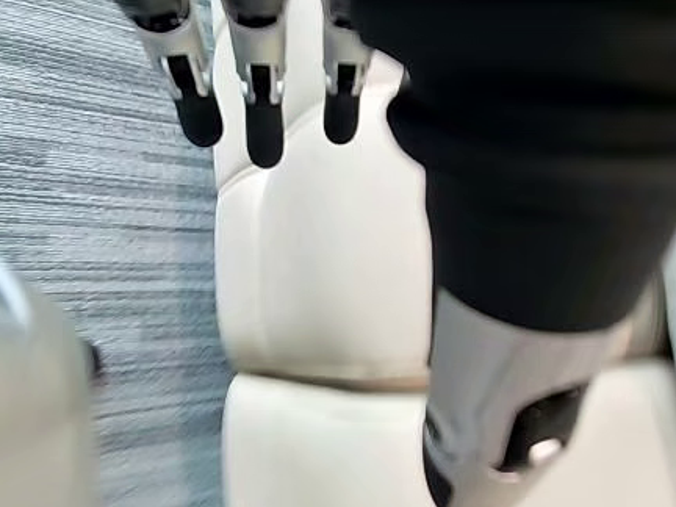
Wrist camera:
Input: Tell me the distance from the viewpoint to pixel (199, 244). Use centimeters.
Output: About 61.6cm
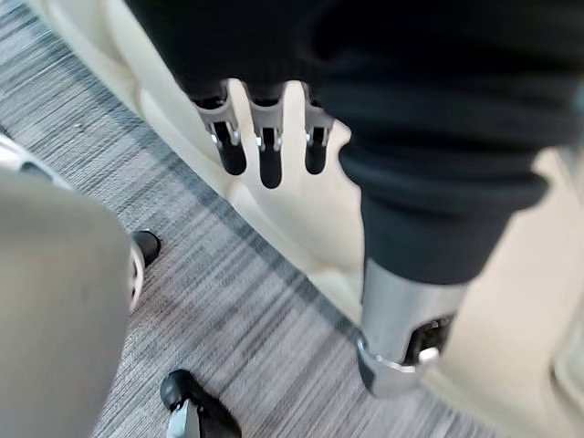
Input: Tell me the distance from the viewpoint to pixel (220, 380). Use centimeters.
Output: About 58.8cm
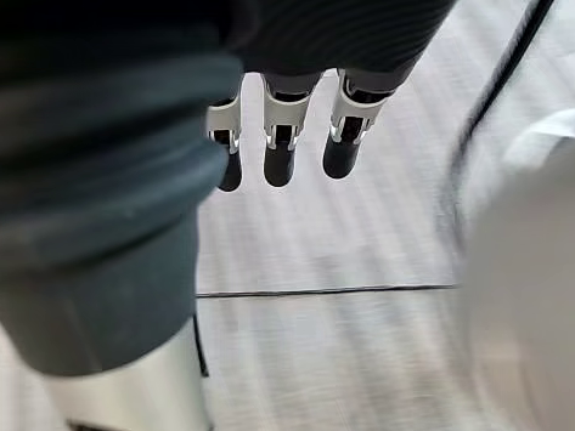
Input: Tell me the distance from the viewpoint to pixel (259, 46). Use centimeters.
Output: About 6.9cm
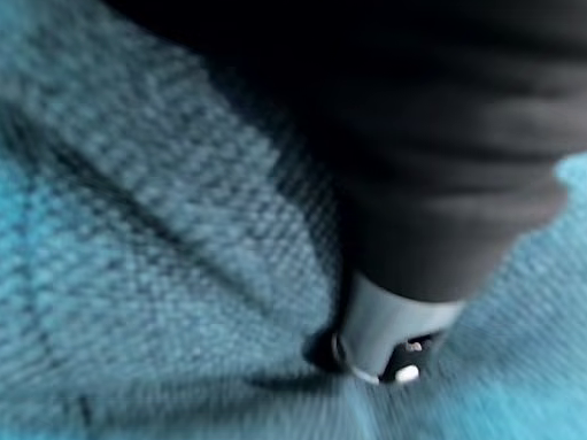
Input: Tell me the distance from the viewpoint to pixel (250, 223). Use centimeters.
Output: About 8.2cm
